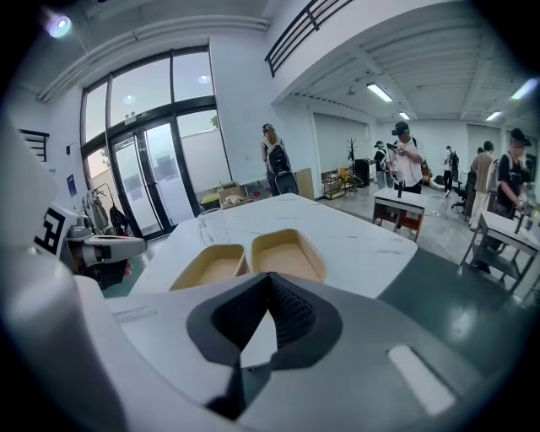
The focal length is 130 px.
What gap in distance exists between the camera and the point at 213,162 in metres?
2.596

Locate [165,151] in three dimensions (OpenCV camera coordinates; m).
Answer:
(-2.275, -1.326, 2.154)

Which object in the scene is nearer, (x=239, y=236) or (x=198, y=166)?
(x=239, y=236)

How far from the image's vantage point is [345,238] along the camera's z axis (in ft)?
0.959

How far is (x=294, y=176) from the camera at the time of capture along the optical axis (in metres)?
1.915

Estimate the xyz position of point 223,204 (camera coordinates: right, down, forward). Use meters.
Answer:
(-0.824, -0.137, 2.139)

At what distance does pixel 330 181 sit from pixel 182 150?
3.847 m

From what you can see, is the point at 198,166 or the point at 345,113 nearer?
the point at 198,166

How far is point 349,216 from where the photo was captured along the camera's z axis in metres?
0.384

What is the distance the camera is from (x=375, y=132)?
3950 mm

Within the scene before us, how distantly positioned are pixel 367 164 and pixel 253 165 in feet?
12.395

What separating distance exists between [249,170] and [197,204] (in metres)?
1.417

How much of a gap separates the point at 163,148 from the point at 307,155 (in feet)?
11.328

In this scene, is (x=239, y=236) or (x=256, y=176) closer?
(x=239, y=236)

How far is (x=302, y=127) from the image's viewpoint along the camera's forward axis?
9.493 ft

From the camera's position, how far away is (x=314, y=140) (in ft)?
10.133

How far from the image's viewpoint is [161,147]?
6.865ft

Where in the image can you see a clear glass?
[213, 225]
